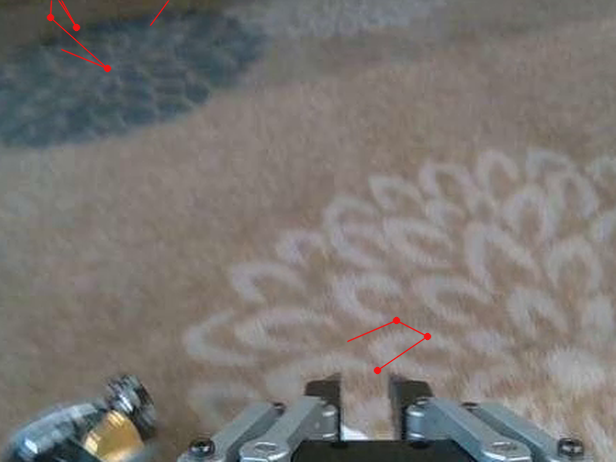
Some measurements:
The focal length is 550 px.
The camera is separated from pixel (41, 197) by 50cm.
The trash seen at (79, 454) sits 24cm from the camera.
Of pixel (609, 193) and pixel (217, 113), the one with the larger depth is pixel (217, 113).
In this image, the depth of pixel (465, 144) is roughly 47cm.
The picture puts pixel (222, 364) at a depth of 33cm.
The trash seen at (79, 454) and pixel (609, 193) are 38cm apart.
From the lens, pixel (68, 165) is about 53cm away.
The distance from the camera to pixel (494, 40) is 61cm.
